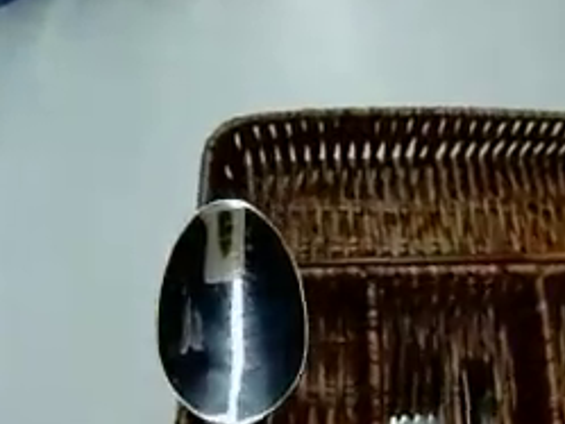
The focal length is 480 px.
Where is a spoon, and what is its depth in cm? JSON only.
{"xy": [230, 304], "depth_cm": 12.7}
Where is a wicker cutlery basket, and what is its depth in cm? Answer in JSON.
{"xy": [468, 236], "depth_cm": 24.9}
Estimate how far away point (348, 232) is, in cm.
26.6
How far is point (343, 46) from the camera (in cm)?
33.5
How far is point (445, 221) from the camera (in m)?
0.255
